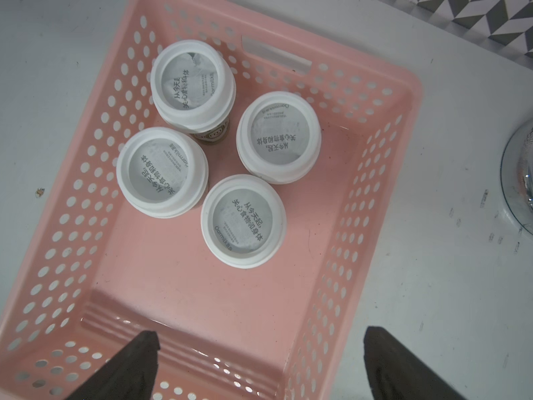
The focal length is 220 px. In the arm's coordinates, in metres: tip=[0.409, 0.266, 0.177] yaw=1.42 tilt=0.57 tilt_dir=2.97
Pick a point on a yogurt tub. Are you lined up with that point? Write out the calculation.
Yogurt tub: pixel (242, 210)
Going straight down, the gripper lands at: (248, 274)
Error right in the image ≈ -0.006 m
Error up in the image ≈ 0.060 m
Image right, in the arm's axes = (cos(yaw), sin(yaw)) = (cos(1.42), sin(1.42)) = (0.150, 0.989)
Image up, in the arm's axes = (-sin(yaw), cos(yaw)) = (-0.989, 0.150)
Move = error right * image right + error up * image up = -0.006 * (0.150, 0.989) + 0.060 * (-0.989, 0.150) = (-0.060, 0.003) m
Goal = tip + move = (0.409, 0.266) + (-0.060, 0.003) = (0.349, 0.269) m
Distance to move = sqrt((-0.060)^2 + 0.003^2) = 0.060 m
Lined up (within 0.02 m)? 0.060 >= 0.02, so no
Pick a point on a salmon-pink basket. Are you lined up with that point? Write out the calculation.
Salmon-pink basket: pixel (120, 272)
Going straight down, the gripper lands at: (248, 274)
Error right in the image ≈ -0.145 m
Error up in the image ≈ 0.000 m
Image right, in the arm's axes = (cos(yaw), sin(yaw)) = (cos(1.42), sin(1.42)) = (0.150, 0.989)
Image up, in the arm's axes = (-sin(yaw), cos(yaw)) = (-0.989, 0.150)
Move = error right * image right + error up * image up = -0.145 * (0.150, 0.989) + 0.000 * (-0.989, 0.150) = (-0.022, -0.143) m
Goal = tip + move = (0.409, 0.266) + (-0.022, -0.143) = (0.387, 0.123) m
Distance to move = sqrt((-0.022)^2 + (-0.143)^2) = 0.145 m
Lined up (within 0.02 m)? 0.145 >= 0.02, so no
